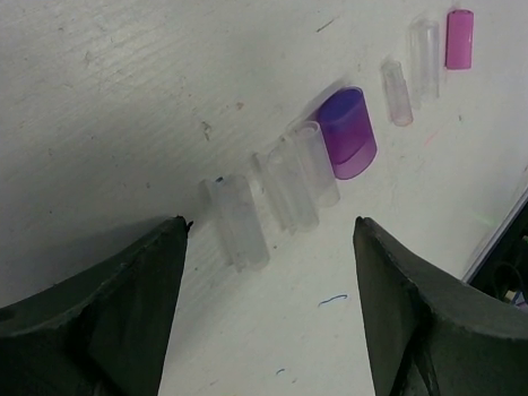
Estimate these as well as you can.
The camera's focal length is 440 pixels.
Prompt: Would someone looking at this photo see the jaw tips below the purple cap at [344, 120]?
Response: yes

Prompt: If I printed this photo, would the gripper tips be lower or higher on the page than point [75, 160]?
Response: lower

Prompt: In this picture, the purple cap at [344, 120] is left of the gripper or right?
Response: right

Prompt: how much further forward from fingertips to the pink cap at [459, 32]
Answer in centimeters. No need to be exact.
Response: 12 centimeters

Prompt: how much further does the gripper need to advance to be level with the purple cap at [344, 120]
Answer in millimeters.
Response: 45 millimeters

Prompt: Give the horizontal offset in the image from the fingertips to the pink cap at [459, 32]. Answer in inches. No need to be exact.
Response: right 4 inches

